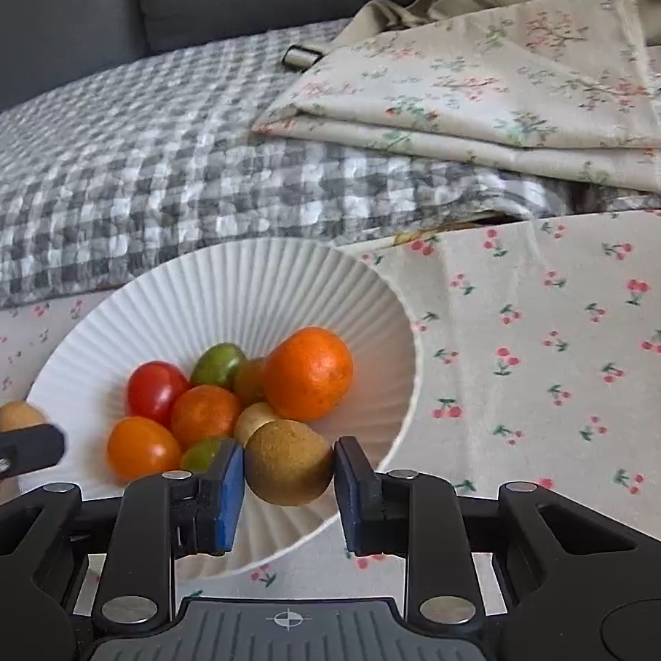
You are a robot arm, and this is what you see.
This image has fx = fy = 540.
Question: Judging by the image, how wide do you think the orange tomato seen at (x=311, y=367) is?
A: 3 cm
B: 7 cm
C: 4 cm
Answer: C

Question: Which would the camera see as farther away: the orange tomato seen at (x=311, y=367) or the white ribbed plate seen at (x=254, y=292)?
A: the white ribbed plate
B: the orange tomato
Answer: A

